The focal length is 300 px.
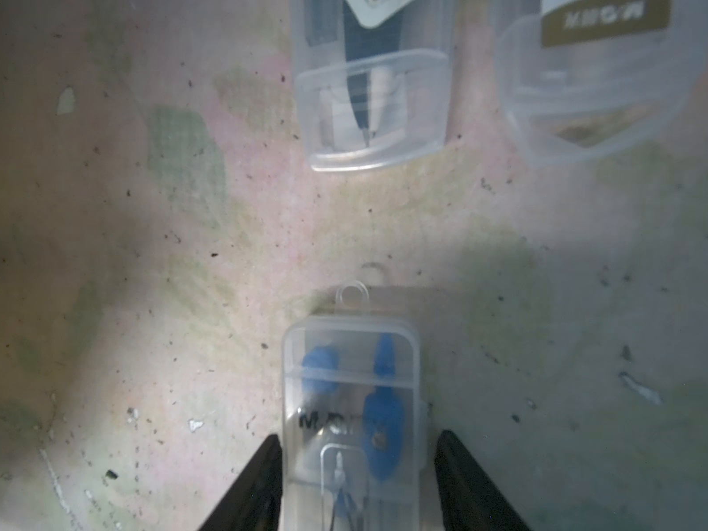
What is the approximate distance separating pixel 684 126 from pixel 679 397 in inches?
2.57

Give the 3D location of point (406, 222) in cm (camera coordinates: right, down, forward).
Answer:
(1.7, -1.2, 9.3)

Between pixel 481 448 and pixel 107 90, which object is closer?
pixel 481 448

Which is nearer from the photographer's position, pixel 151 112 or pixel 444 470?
pixel 444 470

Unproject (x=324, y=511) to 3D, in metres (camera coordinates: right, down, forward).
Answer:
(-0.009, 0.071, 0.091)

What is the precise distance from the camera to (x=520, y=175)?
0.281 feet

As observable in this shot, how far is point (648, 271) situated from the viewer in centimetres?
7.9

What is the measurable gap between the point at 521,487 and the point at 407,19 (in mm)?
126

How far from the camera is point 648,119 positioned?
78 mm

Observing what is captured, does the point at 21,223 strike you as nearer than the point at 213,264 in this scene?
No

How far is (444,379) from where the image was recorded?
0.302 feet

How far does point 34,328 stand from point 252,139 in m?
0.133

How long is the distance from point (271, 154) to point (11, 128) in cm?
12.8

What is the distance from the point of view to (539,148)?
8.3cm

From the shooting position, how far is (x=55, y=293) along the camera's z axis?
13.0 cm

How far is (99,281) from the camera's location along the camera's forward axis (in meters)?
0.123

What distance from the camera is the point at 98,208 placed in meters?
0.122

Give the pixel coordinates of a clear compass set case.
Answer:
[351, 363]
